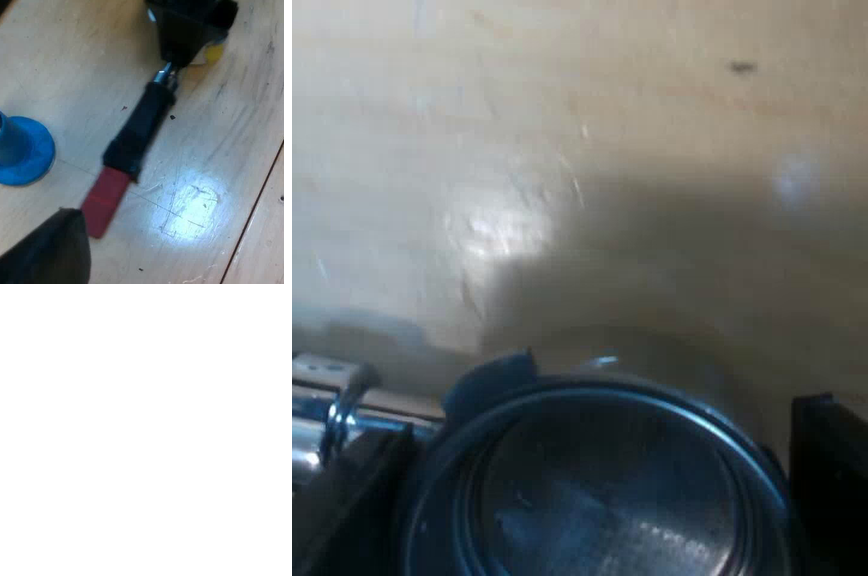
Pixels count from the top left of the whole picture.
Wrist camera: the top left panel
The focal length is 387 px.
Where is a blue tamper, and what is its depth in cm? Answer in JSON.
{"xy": [15, 148], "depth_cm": 24.9}
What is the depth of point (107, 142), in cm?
29.8
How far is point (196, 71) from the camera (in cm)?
32.0
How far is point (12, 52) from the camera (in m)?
0.309
